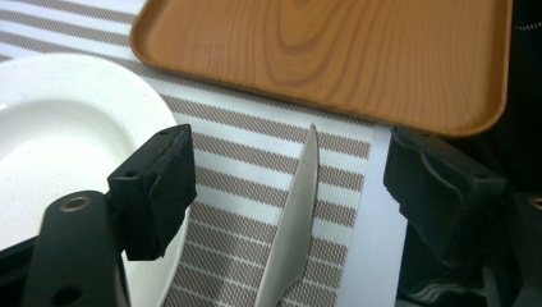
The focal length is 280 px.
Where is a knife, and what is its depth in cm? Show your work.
Location: (288, 253)
Endpoints: (282, 215), (311, 224)
Span in pixels = √((311 − 282)² + (224 − 215)²) = 30 px
Actual span ≈ 1.8 cm
Depth = focal length × actual span / span in pixels = 280 × 1.8 / 30 = 16.8 cm
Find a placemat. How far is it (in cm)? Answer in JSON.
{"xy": [249, 127], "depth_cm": 19.2}
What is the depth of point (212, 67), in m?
0.207
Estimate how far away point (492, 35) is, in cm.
19.7
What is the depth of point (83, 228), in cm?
6.1
